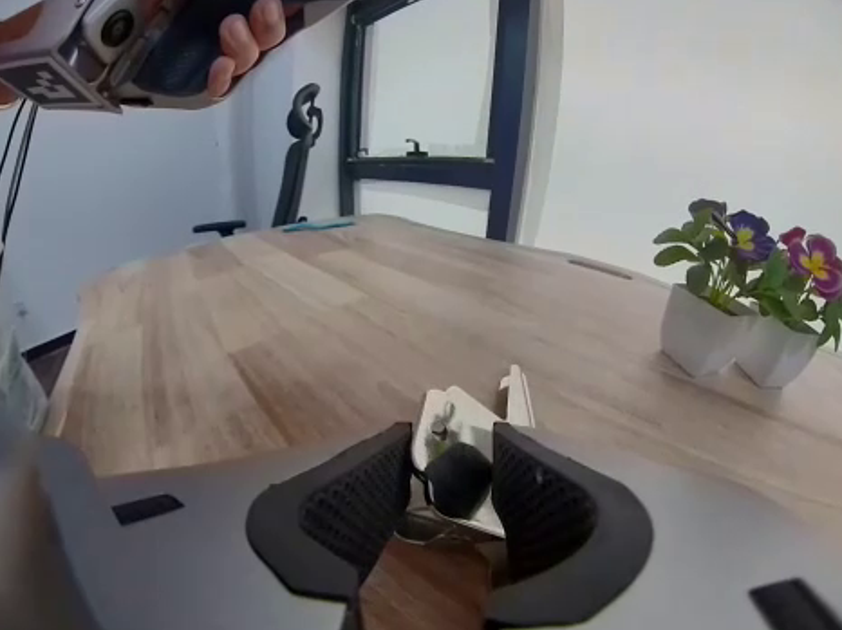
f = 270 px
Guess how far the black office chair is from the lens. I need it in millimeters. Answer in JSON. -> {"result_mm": 752}
